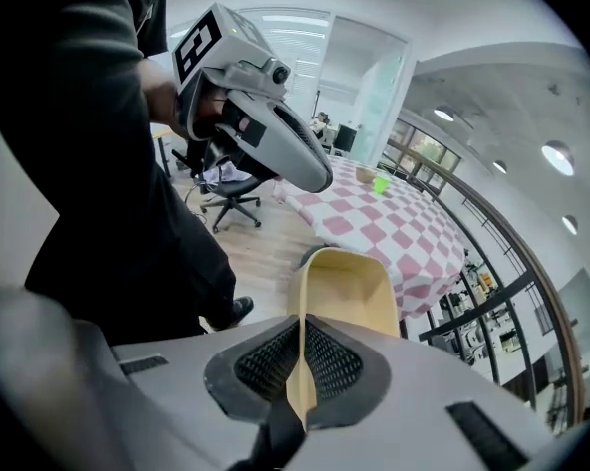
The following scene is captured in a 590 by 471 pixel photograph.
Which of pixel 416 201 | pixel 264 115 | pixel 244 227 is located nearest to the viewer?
pixel 264 115

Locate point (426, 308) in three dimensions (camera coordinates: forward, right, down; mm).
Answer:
(409, 489, 273)

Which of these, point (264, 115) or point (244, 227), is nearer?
point (264, 115)

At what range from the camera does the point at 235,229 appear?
136.8cm

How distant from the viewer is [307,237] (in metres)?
1.43

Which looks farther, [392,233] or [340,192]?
[340,192]

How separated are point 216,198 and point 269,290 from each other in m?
1.28

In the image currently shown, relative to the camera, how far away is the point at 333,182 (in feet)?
2.03

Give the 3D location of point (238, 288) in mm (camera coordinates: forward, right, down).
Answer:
(990, -399, 369)

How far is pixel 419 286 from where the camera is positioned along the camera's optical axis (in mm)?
334

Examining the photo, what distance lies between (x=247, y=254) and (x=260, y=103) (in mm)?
1186

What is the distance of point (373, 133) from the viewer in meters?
1.71

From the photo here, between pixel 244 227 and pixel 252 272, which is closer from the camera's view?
pixel 252 272

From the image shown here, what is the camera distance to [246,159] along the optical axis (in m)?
0.16

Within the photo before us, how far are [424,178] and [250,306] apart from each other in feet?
24.03

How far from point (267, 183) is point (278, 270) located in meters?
1.40

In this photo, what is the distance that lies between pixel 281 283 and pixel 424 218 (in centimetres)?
96.8

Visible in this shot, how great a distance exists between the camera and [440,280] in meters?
0.32

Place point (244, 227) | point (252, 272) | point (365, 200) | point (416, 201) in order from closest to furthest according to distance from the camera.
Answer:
point (365, 200)
point (416, 201)
point (252, 272)
point (244, 227)

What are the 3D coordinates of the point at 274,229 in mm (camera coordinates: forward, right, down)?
(1441, -198, -58)

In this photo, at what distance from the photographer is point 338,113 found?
365.6 cm

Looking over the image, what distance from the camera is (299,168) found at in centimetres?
10.9

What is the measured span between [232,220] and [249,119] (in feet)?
4.84
